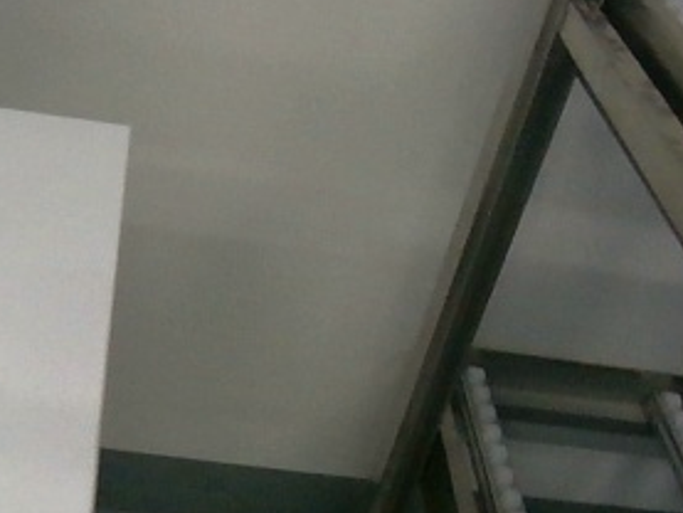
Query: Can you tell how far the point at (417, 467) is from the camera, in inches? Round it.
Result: 48 inches
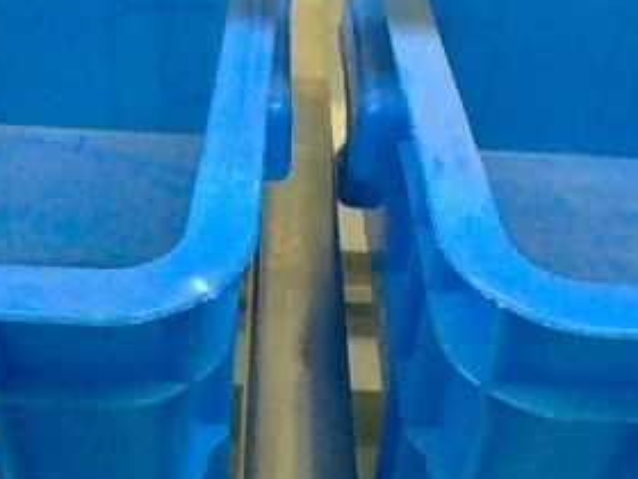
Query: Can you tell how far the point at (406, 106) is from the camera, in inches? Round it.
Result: 10 inches
